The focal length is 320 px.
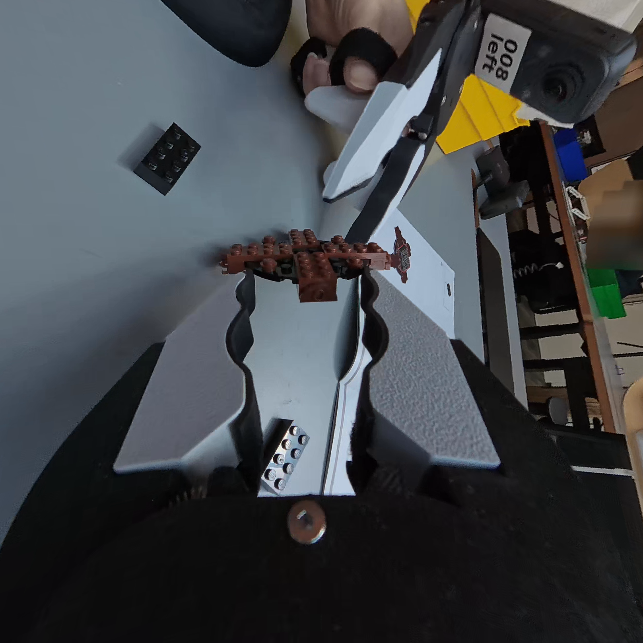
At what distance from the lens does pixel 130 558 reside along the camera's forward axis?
0.158 ft

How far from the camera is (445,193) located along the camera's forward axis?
43.2 cm

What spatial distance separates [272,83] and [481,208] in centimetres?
43.1

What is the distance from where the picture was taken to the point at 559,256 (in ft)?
5.30

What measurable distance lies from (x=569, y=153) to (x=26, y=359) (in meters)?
2.66

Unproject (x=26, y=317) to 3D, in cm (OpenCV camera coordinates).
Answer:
(-10.4, -0.2, 10.9)

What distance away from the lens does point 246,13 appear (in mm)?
180

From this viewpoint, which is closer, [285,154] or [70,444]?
[70,444]

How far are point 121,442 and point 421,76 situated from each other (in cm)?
19.6

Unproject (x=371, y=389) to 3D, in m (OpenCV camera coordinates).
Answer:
(0.012, 0.016, 0.079)

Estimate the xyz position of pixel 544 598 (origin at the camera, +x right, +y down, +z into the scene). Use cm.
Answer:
(3.0, 3.6, 4.6)

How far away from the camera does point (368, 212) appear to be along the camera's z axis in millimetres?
211

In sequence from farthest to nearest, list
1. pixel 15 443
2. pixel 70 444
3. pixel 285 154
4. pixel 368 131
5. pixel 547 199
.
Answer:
pixel 547 199 → pixel 285 154 → pixel 368 131 → pixel 15 443 → pixel 70 444

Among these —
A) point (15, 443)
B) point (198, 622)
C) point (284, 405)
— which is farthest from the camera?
point (284, 405)

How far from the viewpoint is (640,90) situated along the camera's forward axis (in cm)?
486.2

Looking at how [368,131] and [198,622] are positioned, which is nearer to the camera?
[198,622]

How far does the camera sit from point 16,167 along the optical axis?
111 millimetres

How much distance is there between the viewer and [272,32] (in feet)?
0.65

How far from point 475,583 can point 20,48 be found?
0.21 meters

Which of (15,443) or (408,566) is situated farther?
(15,443)

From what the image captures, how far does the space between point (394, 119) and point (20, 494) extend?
8.21 inches

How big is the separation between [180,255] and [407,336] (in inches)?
4.55

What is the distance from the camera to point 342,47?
168 mm
